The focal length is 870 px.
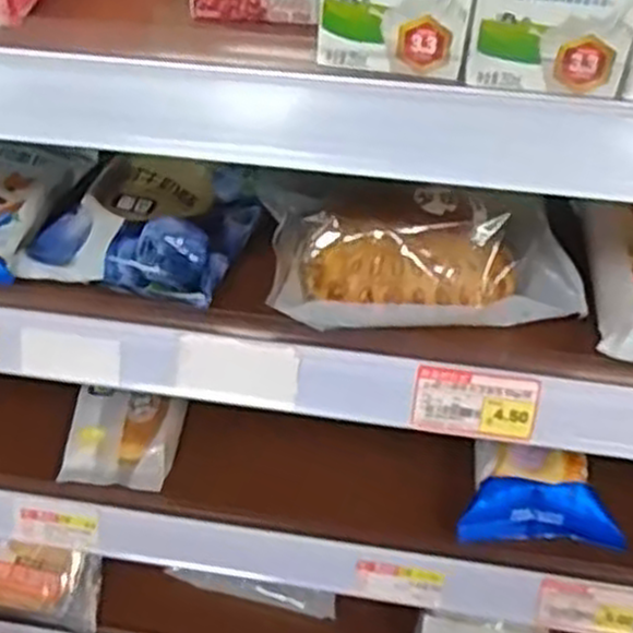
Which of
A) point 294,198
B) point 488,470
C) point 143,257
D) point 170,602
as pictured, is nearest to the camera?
point 143,257

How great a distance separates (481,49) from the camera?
1.261ft

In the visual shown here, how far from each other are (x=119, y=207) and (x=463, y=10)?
249mm

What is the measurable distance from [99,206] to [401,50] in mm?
226

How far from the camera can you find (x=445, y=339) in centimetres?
52.9

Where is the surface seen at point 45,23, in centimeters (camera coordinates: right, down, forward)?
(-14.1, -15.1, 44.3)

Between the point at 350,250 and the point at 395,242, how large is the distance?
26mm

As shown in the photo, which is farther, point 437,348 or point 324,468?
point 324,468

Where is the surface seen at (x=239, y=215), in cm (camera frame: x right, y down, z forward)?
(-5.0, -6.5, 55.9)

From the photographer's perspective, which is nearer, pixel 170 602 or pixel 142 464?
pixel 142 464

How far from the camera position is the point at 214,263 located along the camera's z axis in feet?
1.737

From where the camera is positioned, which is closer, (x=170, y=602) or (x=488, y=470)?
(x=488, y=470)

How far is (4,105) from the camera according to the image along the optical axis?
0.422 m

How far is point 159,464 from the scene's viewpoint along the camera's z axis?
654mm

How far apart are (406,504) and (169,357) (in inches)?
10.26

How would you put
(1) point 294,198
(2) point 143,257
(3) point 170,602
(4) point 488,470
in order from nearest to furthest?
(2) point 143,257 → (1) point 294,198 → (4) point 488,470 → (3) point 170,602

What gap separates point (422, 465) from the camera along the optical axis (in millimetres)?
688

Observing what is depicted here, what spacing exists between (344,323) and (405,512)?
0.759ft

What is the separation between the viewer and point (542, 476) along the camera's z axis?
0.632 meters

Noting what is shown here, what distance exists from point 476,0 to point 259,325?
0.217 m

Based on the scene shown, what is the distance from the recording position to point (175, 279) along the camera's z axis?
1.664ft

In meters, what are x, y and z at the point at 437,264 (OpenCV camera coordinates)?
(0.069, -0.030, 0.511)

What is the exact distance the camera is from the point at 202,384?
1.728 feet
